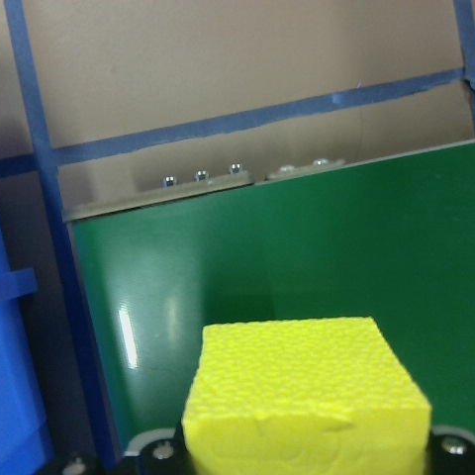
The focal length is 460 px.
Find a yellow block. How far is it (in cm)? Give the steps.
Location: (292, 396)
Edges: (189, 396), (424, 396)
Size in the image = 424 - 189 = 235 px
Real size ~ 6.1 cm
Distance = focal length * real size / size in the image = 460 * 6.1 / 235 = 11.9 cm
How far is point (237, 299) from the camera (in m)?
0.186
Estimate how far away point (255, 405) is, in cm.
11.7
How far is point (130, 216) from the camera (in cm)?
18.4
